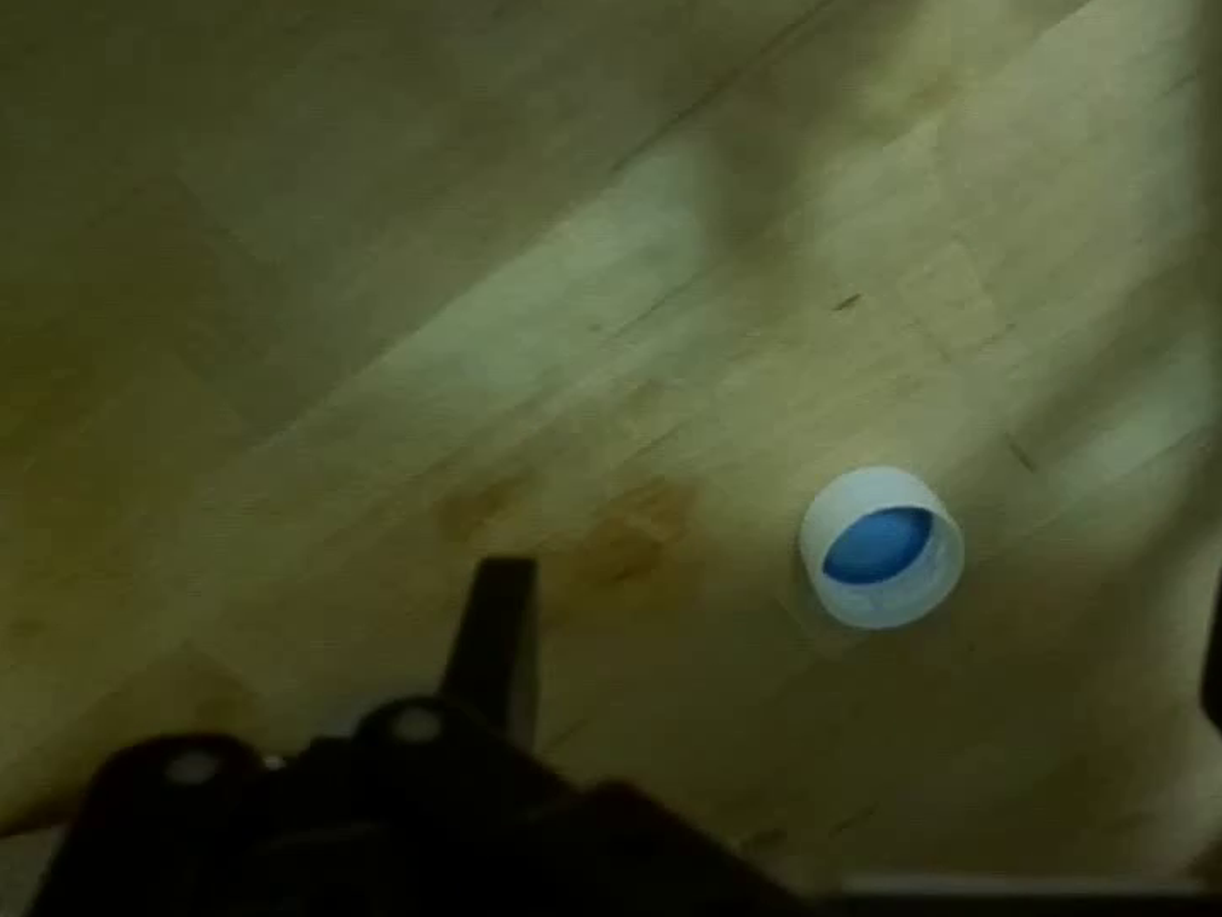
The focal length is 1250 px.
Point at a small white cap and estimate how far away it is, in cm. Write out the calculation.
Location: (841, 527)
Edges: (805, 575), (953, 521)
Size in the image = √((953 - 805)² + (575 - 521)²) = 158 px
Physical size ≈ 3.2 cm
Depth = focal length · physical size / size in the image = 1250 · 3.2 / 158 = 25.3 cm
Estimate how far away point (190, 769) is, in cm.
10.5
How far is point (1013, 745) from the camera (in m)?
0.297
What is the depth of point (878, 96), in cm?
21.1
